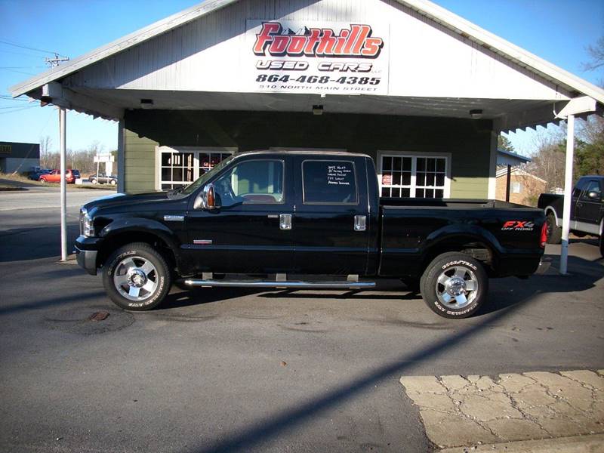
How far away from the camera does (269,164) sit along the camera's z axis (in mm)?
6547

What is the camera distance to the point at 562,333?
243 inches

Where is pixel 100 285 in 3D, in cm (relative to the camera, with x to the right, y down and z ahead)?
(-318, 92, 796)

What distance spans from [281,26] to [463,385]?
22.8 feet

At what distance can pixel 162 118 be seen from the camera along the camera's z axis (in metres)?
12.6

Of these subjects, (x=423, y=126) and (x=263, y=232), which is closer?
(x=263, y=232)

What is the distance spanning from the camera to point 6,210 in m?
21.6

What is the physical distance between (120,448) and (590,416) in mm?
3503

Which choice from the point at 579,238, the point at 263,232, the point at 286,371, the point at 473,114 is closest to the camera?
the point at 286,371

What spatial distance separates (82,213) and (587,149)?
2863cm

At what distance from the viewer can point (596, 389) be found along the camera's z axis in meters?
4.44

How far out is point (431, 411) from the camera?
3.98m

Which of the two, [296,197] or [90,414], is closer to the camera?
[90,414]

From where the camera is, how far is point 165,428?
12.0ft

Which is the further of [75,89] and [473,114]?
[473,114]

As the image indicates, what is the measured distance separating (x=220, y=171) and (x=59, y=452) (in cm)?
388

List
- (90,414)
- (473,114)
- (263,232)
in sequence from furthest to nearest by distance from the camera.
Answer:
(473,114)
(263,232)
(90,414)

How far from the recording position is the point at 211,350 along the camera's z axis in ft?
17.1

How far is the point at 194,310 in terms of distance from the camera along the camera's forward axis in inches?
262

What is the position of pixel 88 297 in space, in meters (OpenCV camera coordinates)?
(-3.03, 1.00, 7.18)

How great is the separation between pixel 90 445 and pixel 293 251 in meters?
3.50

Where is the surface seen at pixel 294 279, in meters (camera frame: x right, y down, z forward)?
(-0.09, 0.69, 6.54)

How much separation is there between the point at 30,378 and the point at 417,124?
34.9 feet
